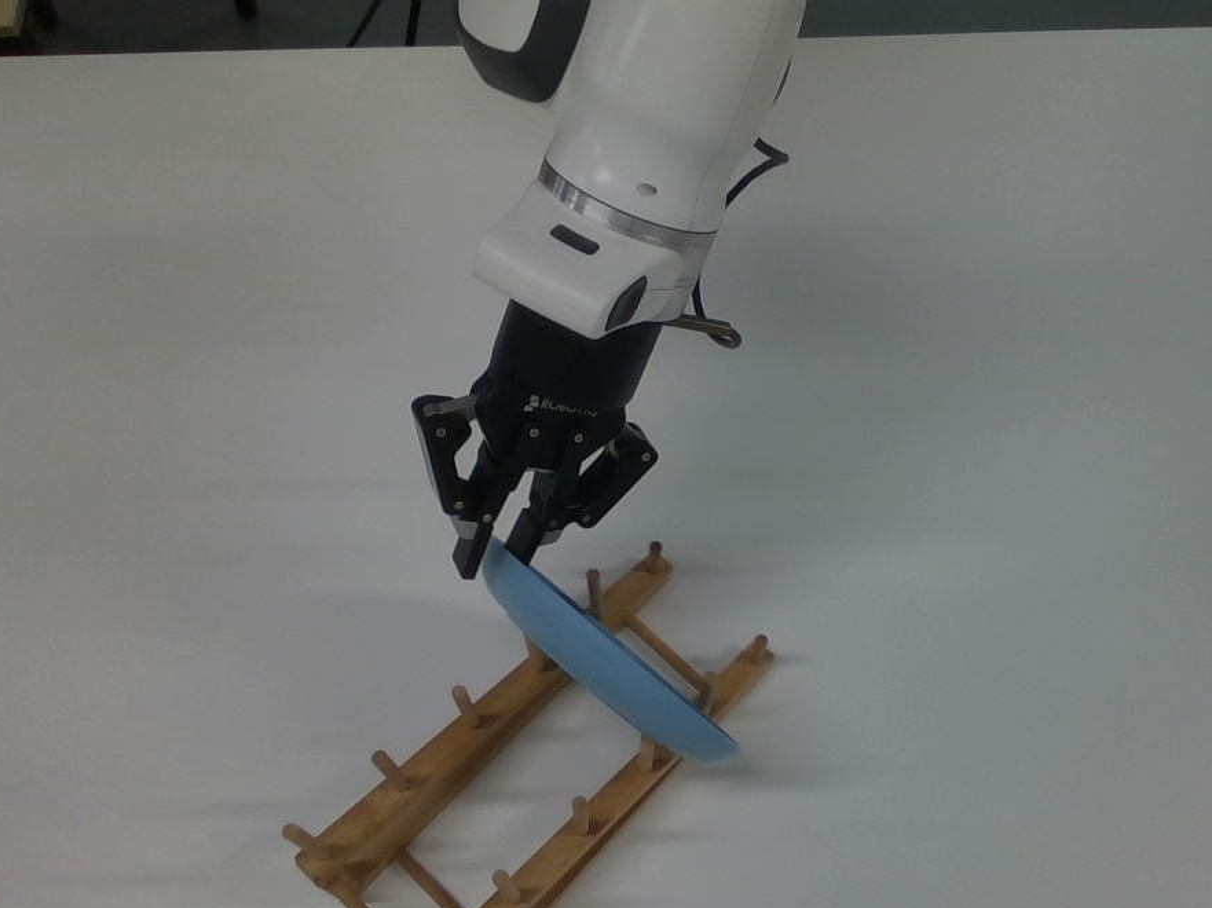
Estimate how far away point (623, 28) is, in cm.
51.0
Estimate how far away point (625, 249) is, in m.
0.529
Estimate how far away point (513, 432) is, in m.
0.614
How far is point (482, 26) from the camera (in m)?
0.566
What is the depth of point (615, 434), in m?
0.641
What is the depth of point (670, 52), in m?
0.504
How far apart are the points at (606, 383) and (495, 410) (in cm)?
5.9
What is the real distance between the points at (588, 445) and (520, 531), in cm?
7.8
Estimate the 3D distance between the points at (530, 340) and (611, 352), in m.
0.039
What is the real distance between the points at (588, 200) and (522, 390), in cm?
10.8
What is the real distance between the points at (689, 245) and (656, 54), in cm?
8.6
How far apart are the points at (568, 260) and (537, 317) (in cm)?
6.8
